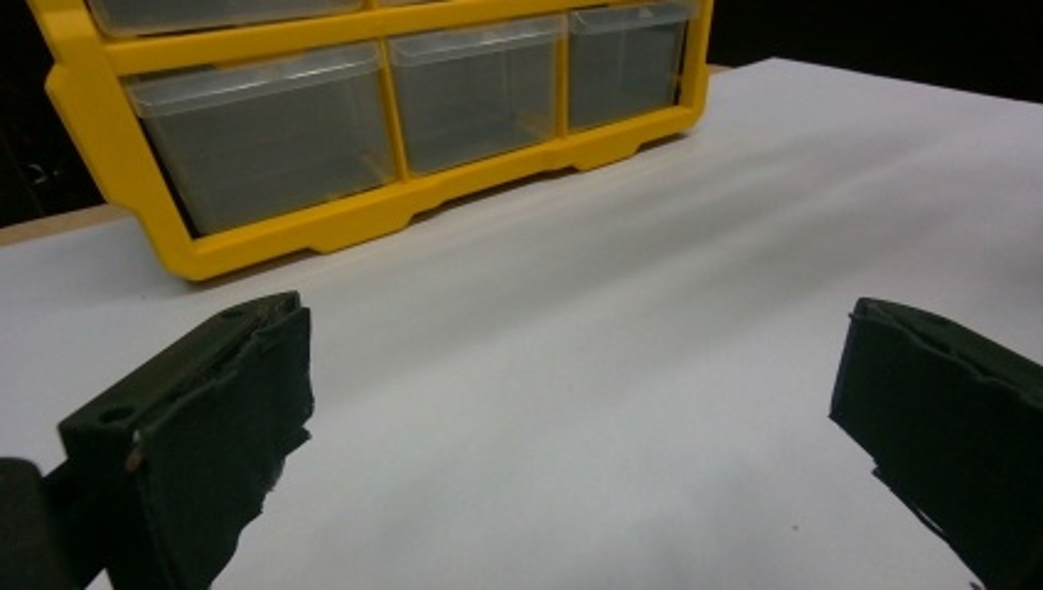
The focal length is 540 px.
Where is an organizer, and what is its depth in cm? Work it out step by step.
Location: (370, 222)
Opposite edges: (75, 141), (658, 141)
Size in the image = 658 - 75 = 583 px
Actual size: about 35.6 cm
Depth = focal length * actual size / size in the image = 540 * 35.6 / 583 = 33.0 cm
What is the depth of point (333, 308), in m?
0.267
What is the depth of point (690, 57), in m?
0.408
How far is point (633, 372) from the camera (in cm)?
22.3
